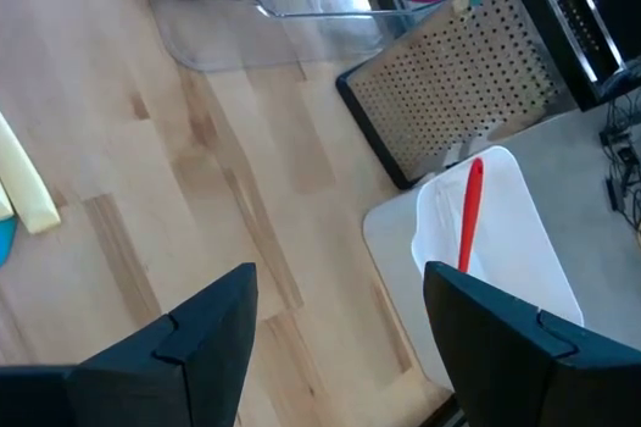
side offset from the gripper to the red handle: right: 14 centimeters
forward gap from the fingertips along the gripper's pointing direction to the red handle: 25 centimeters
